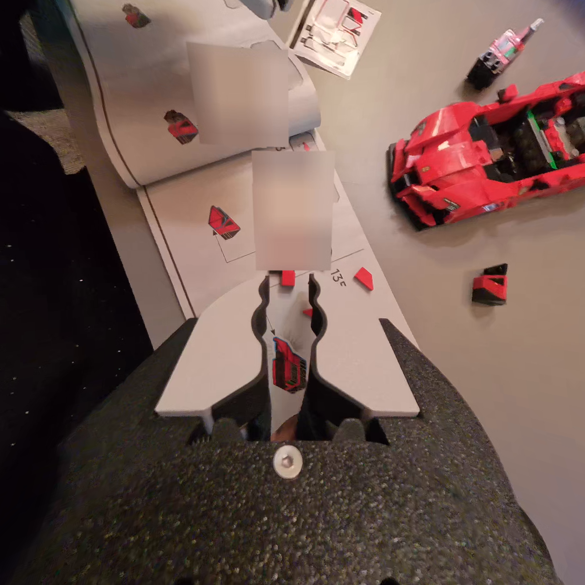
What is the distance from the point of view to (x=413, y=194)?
6.31 inches

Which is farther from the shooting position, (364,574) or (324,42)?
(324,42)

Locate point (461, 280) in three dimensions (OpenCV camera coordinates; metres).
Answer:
(0.113, -0.008, 0.164)

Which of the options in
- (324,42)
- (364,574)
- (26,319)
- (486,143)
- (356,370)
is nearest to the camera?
(364,574)

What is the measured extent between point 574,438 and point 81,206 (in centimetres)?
34.5

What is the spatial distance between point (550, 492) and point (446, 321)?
0.385ft

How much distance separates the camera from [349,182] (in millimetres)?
169

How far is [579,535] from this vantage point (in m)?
0.146

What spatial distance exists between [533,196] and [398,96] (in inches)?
4.57

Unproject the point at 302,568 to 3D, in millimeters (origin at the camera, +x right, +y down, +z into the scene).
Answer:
(1, 42, 38)

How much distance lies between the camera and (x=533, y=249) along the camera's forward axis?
0.557 feet

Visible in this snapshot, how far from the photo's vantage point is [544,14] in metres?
0.197

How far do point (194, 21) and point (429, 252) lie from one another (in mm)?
229

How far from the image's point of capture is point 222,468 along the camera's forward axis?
49mm

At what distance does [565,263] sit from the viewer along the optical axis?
17.0cm

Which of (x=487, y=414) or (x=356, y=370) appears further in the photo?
(x=487, y=414)

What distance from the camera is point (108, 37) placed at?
164mm
